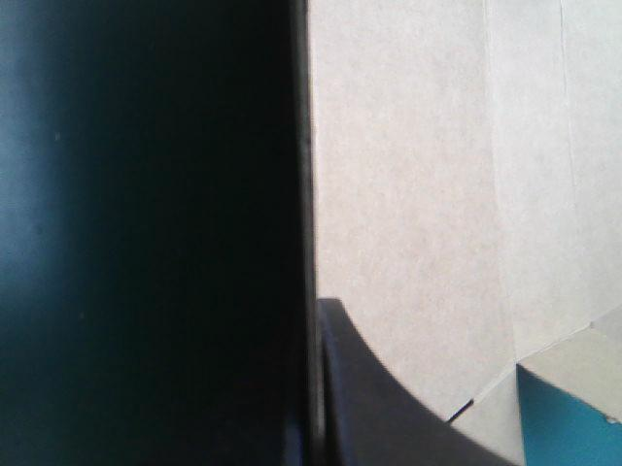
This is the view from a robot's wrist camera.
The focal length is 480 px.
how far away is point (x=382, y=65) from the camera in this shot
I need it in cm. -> 24.0 cm
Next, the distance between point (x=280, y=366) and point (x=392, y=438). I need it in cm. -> 2.7 cm
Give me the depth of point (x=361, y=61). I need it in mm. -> 231 mm
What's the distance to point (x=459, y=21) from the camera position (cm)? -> 27.7 cm
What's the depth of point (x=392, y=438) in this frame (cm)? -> 6.4 cm
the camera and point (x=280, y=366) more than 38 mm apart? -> yes
